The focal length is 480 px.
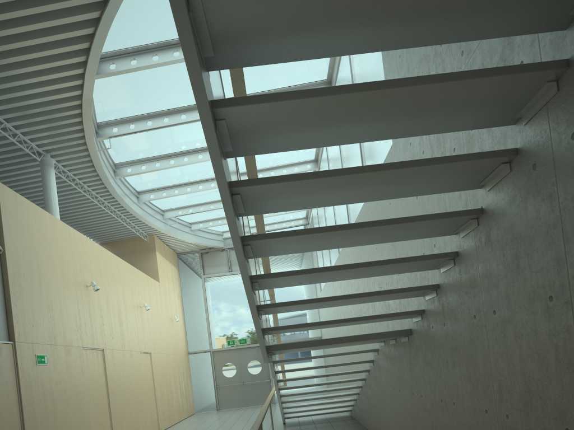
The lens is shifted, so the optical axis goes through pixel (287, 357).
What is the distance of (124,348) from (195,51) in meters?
8.99

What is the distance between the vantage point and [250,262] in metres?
4.20

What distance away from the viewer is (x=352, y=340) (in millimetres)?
4927

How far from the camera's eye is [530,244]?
246cm

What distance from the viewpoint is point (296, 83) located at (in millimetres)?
8132

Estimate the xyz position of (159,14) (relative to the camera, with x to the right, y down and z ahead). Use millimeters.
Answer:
(-1593, -4285, 5950)

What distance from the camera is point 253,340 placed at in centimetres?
1676

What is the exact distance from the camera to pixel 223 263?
16.8 metres

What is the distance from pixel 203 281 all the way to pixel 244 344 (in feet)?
8.69

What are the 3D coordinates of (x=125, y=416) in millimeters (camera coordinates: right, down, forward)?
(-3279, 1195, 9655)

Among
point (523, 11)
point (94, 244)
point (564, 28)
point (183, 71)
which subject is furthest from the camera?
point (94, 244)

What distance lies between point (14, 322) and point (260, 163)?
7259 mm

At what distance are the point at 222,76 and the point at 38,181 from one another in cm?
409

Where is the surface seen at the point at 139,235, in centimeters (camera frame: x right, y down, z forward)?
(-402, -332, 1295)

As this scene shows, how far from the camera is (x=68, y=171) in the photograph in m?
8.74

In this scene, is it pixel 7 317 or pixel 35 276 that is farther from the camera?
pixel 35 276

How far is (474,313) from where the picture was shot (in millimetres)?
3279

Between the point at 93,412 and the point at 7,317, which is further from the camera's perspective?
the point at 93,412

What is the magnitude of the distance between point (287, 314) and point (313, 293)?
1.19m

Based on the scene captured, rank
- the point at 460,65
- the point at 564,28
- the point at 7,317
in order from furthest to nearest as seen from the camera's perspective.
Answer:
the point at 7,317, the point at 460,65, the point at 564,28

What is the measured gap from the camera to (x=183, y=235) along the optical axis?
1455 centimetres

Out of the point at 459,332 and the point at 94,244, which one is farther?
the point at 94,244

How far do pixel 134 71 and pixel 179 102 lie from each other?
147 centimetres
